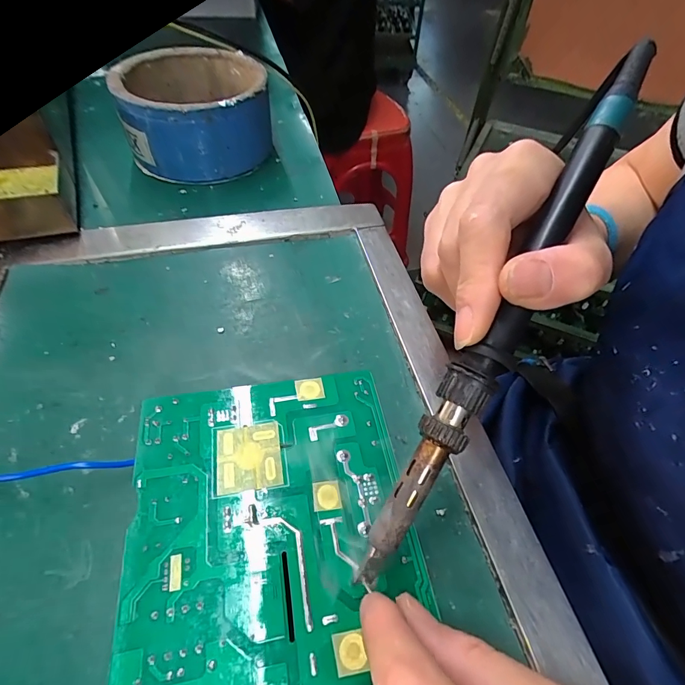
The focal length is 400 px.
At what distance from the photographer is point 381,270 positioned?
28.4cm

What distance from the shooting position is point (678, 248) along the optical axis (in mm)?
137

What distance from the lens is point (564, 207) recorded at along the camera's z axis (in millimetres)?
153

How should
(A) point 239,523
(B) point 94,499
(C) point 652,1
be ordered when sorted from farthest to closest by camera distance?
(C) point 652,1, (B) point 94,499, (A) point 239,523

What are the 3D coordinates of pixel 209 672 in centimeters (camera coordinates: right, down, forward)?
(-4.4, 11.0, 13.4)

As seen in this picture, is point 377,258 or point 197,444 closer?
point 197,444

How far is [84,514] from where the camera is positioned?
18.3 cm

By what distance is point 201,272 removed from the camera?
10.92 inches

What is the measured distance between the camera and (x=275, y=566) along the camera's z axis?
153 millimetres

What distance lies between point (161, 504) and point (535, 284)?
6.59 inches

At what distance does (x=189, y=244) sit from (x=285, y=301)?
0.086m

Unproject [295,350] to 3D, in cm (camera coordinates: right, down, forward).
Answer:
(-2.9, 0.5, 24.4)

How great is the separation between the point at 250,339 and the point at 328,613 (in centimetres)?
15.1

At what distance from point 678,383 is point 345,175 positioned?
3.547 ft

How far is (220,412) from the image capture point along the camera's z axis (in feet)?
0.627

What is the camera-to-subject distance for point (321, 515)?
0.166 m

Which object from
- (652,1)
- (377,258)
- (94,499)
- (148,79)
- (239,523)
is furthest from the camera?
(652,1)

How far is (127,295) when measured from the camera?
0.858ft

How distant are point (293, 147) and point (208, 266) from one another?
17.0cm

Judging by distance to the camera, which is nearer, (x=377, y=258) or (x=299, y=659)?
(x=299, y=659)

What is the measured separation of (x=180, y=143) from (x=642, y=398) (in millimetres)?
337

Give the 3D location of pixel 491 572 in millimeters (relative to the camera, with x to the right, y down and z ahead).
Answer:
(64, 100, 173)

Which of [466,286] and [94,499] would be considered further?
[94,499]
